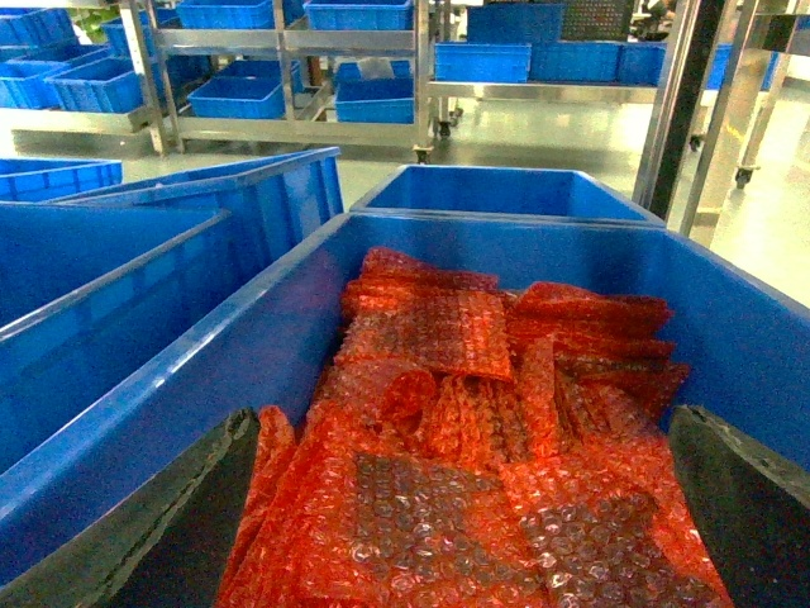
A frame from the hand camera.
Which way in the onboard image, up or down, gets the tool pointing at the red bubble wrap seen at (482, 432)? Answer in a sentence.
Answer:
Seen from the hand camera, aiming at the red bubble wrap seen at (482, 432) calls for a shift down.
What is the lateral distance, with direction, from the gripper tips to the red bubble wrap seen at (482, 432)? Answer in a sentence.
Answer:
I need to move sideways to line up with the red bubble wrap seen at (482, 432), and the move is 3.6 cm to the right.
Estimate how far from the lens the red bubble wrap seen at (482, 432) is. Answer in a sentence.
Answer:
The z-distance from the camera to the red bubble wrap seen at (482, 432) is 34.4 cm.
